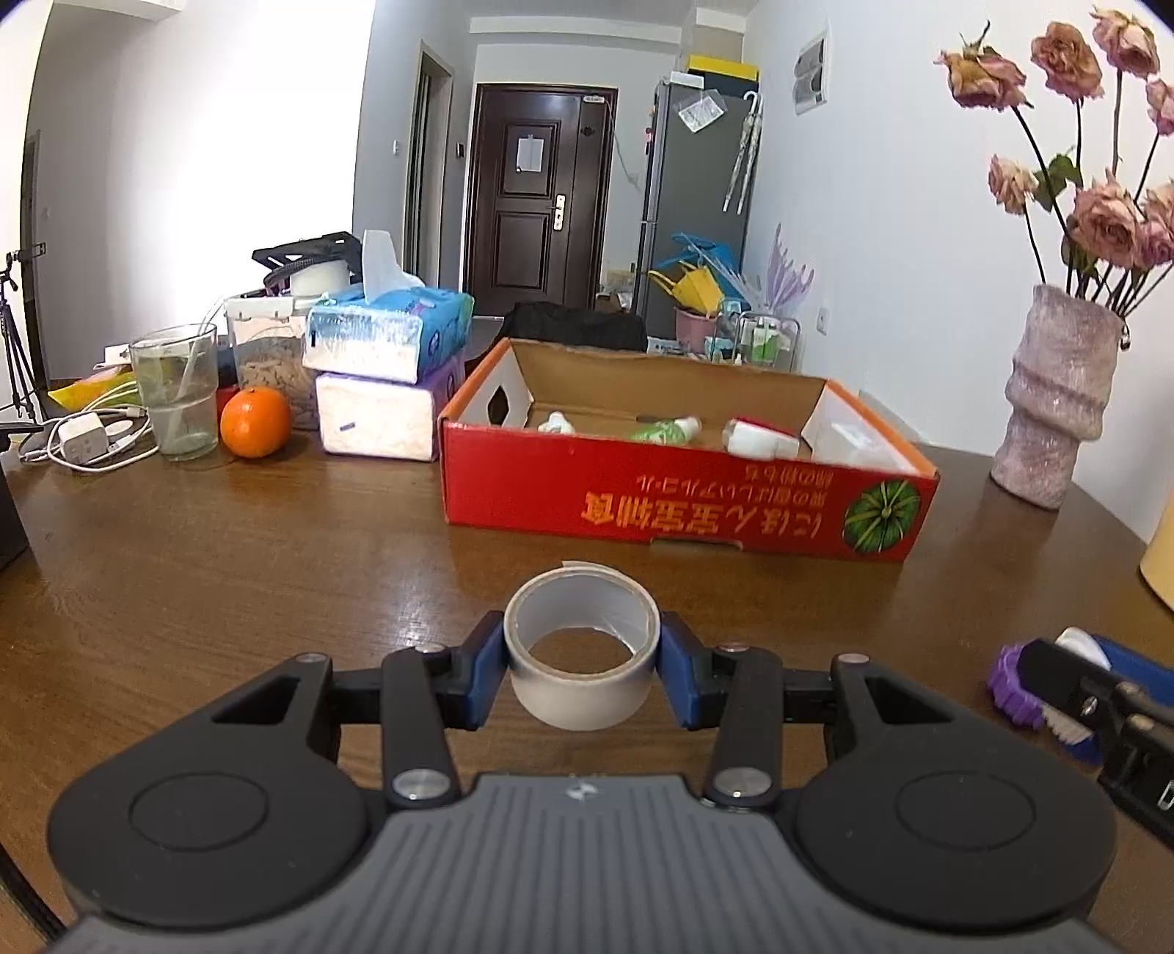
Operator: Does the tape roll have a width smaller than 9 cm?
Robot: Yes
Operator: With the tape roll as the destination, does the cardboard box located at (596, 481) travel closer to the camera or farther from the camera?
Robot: closer
